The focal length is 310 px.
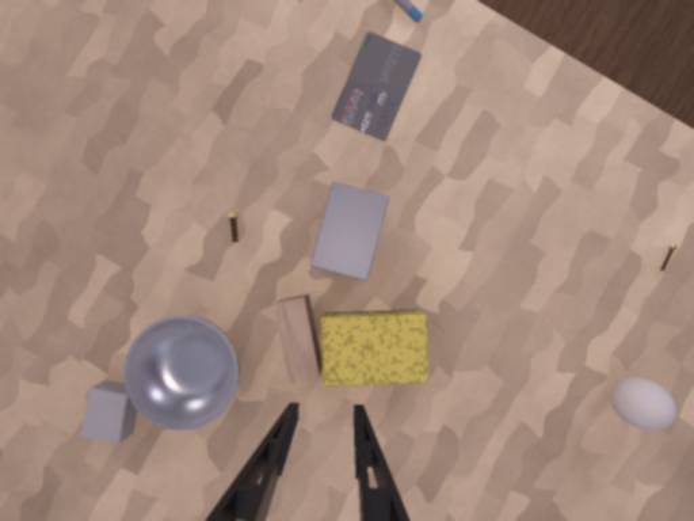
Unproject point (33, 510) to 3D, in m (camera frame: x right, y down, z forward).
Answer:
(-0.279, 0.222, 0.277)

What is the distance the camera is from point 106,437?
0.846ft

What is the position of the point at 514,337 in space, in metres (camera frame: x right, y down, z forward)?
(0.149, 0.068, 0.278)

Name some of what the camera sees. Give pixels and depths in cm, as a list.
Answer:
- bolt [233, 225]: 27.2 cm
- block [350, 231]: 23.1 cm
- bowl [182, 372]: 27.4 cm
- sponge [374, 348]: 24.9 cm
- ball [643, 403]: 24.3 cm
- card [376, 86]: 27.9 cm

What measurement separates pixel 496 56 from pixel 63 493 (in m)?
0.549

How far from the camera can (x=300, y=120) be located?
11.02 inches

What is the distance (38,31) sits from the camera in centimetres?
28.1

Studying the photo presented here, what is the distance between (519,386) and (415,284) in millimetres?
130

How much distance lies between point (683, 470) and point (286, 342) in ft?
1.210

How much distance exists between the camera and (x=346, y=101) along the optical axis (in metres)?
0.279

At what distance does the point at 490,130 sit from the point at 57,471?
1.610ft

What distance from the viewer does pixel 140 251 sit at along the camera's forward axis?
279mm

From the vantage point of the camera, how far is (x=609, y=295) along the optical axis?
27.9 centimetres

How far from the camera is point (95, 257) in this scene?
27.9 centimetres

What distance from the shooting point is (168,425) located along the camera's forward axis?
0.249 m
